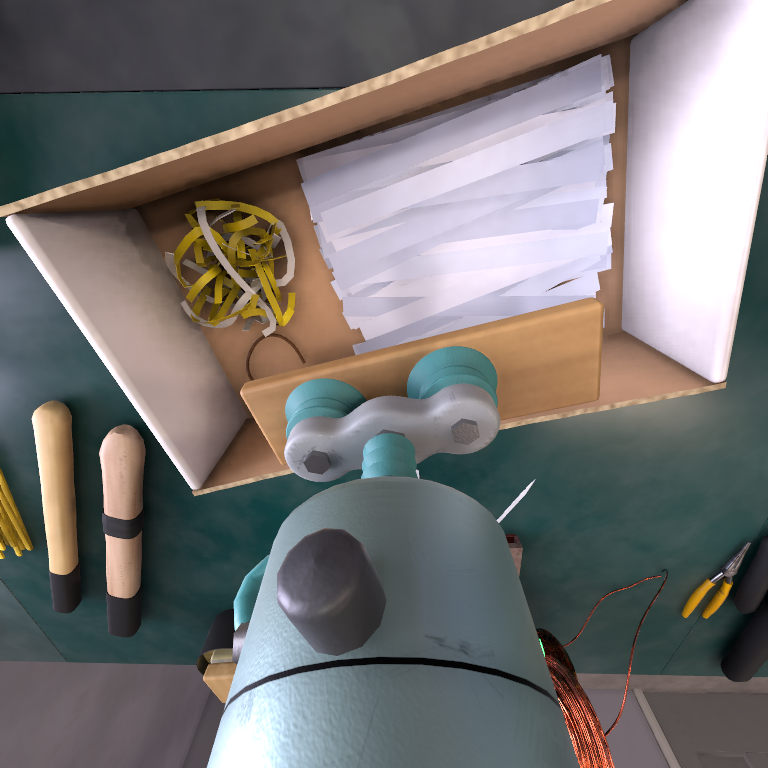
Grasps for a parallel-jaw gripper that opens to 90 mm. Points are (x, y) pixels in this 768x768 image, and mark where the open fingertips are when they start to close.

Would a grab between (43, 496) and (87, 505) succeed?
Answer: Yes

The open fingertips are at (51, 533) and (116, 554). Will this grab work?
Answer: No

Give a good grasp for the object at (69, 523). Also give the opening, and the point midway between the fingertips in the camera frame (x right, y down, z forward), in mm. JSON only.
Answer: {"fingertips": [[32, 516], [102, 536]], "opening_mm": 59, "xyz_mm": [-282, 128, 318]}

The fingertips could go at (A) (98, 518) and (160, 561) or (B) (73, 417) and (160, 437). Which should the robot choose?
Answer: A

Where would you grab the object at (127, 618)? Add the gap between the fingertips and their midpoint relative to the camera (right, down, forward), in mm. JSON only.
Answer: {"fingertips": [[103, 535], [155, 547]], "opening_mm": 46, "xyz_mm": [-231, 143, 325]}

